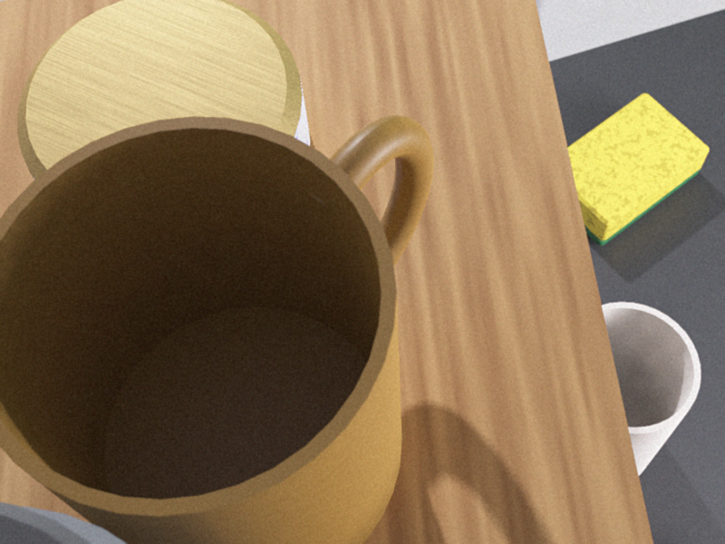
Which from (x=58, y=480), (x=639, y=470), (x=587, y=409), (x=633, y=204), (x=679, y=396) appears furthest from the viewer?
(x=633, y=204)

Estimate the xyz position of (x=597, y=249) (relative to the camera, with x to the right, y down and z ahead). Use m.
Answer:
(0.152, -0.014, 0.653)

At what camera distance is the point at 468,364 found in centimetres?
29.3

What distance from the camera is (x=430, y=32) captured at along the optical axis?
0.347 metres

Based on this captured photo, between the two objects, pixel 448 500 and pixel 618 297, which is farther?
pixel 618 297

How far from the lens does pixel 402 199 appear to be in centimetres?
26.8

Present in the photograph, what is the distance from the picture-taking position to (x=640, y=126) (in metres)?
0.658

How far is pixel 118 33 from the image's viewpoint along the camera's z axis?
308mm

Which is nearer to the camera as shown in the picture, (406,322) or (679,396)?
(406,322)

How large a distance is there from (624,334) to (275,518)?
37.4 centimetres

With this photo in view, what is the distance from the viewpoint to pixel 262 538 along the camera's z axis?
20.8cm

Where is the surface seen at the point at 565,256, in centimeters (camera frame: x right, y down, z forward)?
(6.2, -0.5, 30.7)

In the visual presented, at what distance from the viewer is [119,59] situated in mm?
304

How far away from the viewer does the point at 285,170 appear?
22.3 cm

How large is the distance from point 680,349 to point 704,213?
18.2cm

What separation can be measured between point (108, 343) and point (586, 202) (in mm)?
425

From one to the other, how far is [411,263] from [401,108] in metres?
0.057
